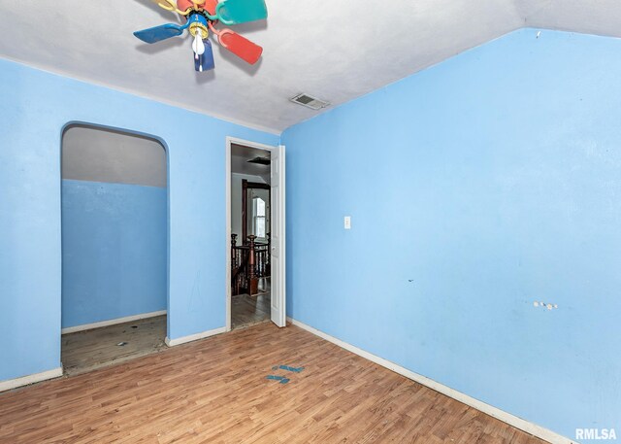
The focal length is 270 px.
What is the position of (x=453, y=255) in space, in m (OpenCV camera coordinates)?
(1.17, 0.27, 2.18)

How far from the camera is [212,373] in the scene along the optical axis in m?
2.53

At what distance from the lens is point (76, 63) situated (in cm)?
229

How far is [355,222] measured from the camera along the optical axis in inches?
117

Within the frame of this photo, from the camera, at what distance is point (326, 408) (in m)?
2.04

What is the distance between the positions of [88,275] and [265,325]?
248 centimetres

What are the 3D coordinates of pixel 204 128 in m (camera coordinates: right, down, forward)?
(-1.33, -1.16, 3.32)

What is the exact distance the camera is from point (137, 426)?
6.08 ft

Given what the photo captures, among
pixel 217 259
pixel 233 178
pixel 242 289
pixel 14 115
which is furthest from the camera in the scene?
pixel 233 178

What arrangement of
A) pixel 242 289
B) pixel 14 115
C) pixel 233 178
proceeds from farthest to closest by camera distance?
pixel 233 178, pixel 242 289, pixel 14 115

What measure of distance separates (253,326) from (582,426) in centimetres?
316

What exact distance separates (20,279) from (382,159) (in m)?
3.45

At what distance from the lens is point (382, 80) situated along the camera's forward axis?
2.55 meters

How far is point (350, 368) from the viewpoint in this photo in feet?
8.63

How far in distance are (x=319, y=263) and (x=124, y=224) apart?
2.92 meters

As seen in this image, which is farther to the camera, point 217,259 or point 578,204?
point 217,259

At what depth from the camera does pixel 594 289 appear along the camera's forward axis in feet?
5.22

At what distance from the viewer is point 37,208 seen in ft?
7.77

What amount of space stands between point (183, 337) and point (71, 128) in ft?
9.15

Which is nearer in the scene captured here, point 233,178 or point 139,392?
point 139,392

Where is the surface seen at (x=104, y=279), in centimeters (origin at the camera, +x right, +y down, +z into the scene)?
(-289, 80, 372)

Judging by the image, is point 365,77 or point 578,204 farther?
point 365,77

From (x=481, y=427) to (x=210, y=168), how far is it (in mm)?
3568
